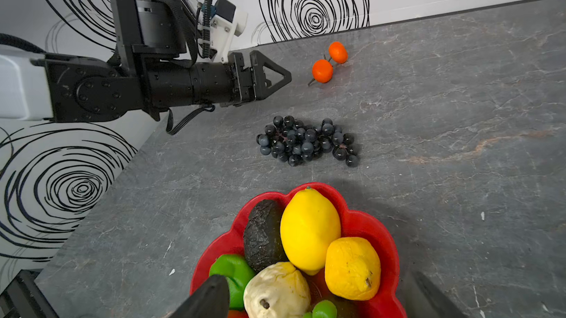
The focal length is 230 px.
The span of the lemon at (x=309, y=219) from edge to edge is 2.4 inches.
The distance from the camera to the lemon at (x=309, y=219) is 9.8 inches.
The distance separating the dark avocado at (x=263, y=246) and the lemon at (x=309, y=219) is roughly 2.6 inches.
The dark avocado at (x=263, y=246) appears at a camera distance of 10.6 inches.
